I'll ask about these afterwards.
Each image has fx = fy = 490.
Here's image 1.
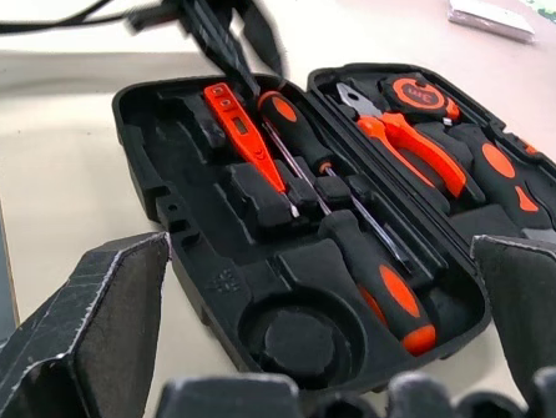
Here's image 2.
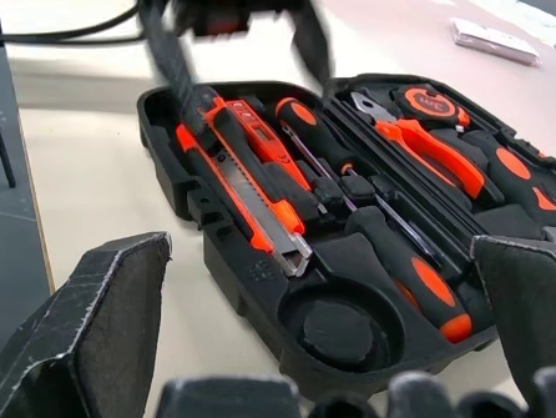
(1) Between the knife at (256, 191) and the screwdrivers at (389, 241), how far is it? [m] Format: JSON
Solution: {"answer_m": 0.080}
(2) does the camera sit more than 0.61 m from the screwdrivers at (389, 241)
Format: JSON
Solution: {"answer": false}
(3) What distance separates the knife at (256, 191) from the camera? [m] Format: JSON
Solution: {"answer_m": 0.281}
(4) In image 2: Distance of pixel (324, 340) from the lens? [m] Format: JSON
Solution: {"answer_m": 0.219}
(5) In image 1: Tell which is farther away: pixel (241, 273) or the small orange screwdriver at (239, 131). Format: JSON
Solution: {"answer": "small orange screwdriver at (239, 131)"}
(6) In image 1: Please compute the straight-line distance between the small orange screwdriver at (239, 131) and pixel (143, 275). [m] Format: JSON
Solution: {"answer_m": 0.248}
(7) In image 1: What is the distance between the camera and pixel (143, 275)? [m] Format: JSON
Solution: {"answer_m": 0.085}
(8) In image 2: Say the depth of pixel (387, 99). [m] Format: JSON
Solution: {"answer_m": 0.419}
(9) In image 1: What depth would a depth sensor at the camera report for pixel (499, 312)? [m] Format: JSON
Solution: {"answer_m": 0.090}
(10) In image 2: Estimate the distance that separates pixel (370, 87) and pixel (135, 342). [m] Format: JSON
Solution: {"answer_m": 0.385}
